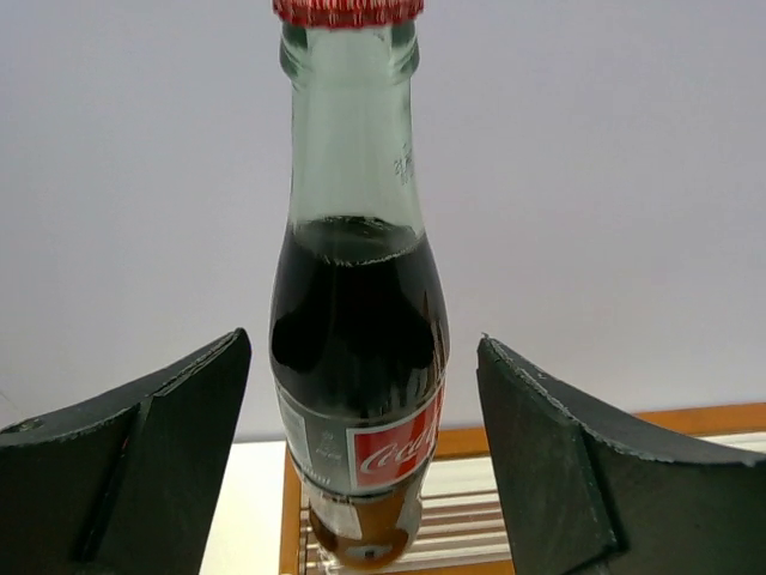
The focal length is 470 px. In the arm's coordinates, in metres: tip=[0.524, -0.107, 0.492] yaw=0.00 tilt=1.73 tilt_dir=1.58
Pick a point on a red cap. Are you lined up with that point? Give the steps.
Red cap: pixel (357, 18)
Where the gripper would land if lowered straight down: (362, 346)
Error right in the image ≈ -0.001 m
Error up in the image ≈ -0.001 m
Image right, in the arm's axes = (cos(yaw), sin(yaw)) = (cos(0.00), sin(0.00)) = (1.000, 0.000)
Image up, in the arm's axes = (-sin(yaw), cos(yaw)) = (0.000, 1.000)
Move = error right * image right + error up * image up = -0.001 * (1.000, 0.000) + (-0.001) * (0.000, 1.000) = (-0.001, -0.001) m
Goal = tip + move = (0.524, -0.107) + (-0.001, -0.001) = (0.523, -0.108) m
Distance to move = sqrt((-0.001)^2 + (-0.001)^2) = 0.001 m
Lined up (within 0.02 m)? 0.001 < 0.02, so yes
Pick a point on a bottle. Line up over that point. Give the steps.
Bottle: pixel (360, 334)
Where the gripper would land if lowered straight down: (362, 346)
Error right in the image ≈ 0.000 m
Error up in the image ≈ -0.009 m, after correcting for the viewing angle (in raw pixels, the point is above the landing spot)
Image right, in the arm's axes = (cos(yaw), sin(yaw)) = (cos(0.00), sin(0.00)) = (1.000, 0.000)
Image up, in the arm's axes = (-sin(yaw), cos(yaw)) = (0.000, 1.000)
Move = error right * image right + error up * image up = 0.000 * (1.000, 0.000) + (-0.009) * (0.000, 1.000) = (0.000, -0.009) m
Goal = tip + move = (0.524, -0.107) + (0.000, -0.009) = (0.524, -0.116) m
Distance to move = sqrt(0.000^2 + (-0.009)^2) = 0.009 m
Already lined up (within 0.02 m)? 0.009 < 0.02, so yes
